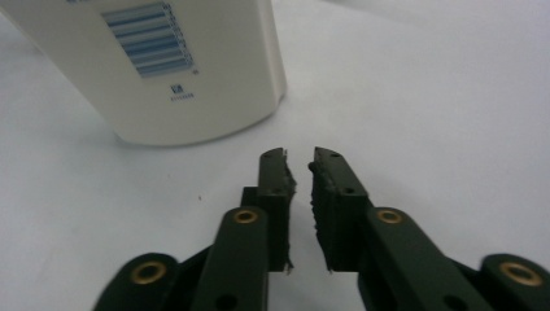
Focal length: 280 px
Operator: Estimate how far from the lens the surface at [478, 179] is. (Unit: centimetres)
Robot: 13.1
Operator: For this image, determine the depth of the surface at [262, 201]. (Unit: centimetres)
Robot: 7.6
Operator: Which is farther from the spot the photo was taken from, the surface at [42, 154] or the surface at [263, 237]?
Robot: surface at [42, 154]
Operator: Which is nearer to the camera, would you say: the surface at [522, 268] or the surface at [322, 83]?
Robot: surface at [522, 268]
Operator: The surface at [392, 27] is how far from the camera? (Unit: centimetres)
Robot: 18.8
